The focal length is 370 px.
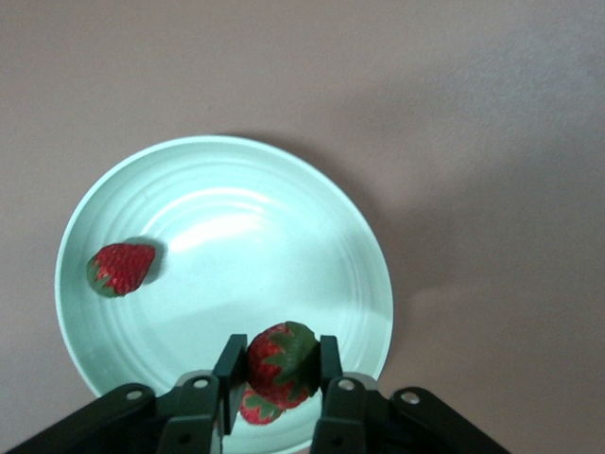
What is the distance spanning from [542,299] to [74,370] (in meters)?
0.313

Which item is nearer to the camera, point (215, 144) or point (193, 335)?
point (215, 144)

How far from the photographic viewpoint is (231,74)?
21.0 centimetres

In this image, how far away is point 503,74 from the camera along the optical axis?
198 mm

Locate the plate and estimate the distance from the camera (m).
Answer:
(359, 255), 0.205 m

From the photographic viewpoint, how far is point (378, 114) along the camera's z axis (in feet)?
0.678

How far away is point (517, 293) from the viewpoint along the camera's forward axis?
21.9 cm

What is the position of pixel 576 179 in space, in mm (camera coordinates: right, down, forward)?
(152, -29, 204)

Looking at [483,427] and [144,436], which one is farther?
[483,427]

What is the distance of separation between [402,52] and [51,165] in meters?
0.223

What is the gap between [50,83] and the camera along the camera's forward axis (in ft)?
0.722

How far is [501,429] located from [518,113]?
197 millimetres

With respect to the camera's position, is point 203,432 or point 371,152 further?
point 371,152

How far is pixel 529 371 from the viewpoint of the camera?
22.7 centimetres

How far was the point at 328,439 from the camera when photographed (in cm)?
8.6

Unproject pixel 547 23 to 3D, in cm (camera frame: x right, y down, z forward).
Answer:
(12.8, -10.9, 19.1)

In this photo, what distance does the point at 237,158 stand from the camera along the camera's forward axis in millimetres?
203

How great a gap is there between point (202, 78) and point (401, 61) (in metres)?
0.113
